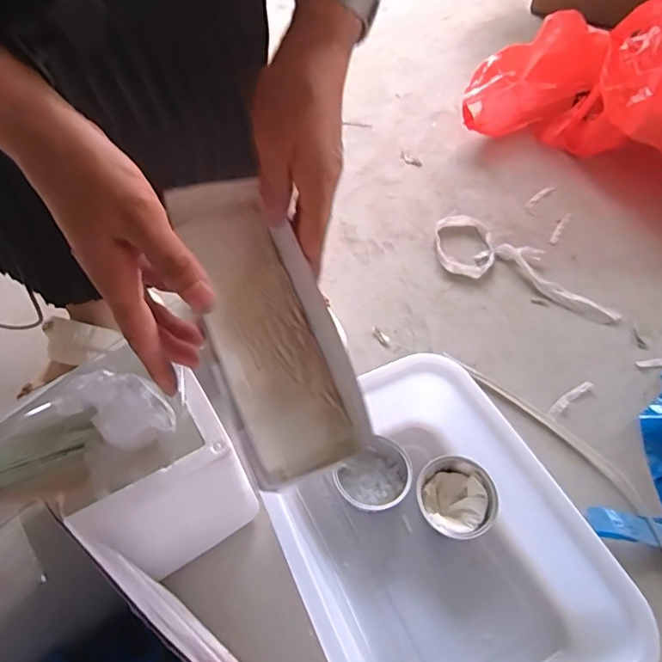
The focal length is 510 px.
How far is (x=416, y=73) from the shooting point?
120.7 cm

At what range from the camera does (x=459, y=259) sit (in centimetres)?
80.0

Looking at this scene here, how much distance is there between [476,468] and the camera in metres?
0.54

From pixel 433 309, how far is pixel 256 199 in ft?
1.31

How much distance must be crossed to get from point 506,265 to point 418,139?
38.2 centimetres

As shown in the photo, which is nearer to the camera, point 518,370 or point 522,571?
point 522,571

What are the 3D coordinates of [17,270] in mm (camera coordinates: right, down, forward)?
(-333, -64, 537)

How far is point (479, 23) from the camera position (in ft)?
4.74

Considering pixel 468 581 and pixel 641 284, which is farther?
pixel 641 284

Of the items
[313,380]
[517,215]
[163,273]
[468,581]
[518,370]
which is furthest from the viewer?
[517,215]

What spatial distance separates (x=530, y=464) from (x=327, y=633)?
0.798 ft

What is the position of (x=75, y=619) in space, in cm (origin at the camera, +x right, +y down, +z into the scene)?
(-19.0, 21.4, 37.4)

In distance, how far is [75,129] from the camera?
26.1 cm

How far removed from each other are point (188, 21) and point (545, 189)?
0.70 metres

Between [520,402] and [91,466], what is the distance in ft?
1.58

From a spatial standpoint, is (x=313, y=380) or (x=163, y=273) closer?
(x=163, y=273)

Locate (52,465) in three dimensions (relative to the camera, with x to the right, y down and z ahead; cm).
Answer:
(-24.5, 11.8, 44.3)

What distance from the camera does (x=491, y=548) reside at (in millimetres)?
523

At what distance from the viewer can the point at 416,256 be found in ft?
2.62

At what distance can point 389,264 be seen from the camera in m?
0.79

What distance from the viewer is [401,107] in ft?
3.69

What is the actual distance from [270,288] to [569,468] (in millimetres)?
428

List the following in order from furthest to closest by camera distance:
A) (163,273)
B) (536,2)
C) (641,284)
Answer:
(536,2) > (641,284) > (163,273)
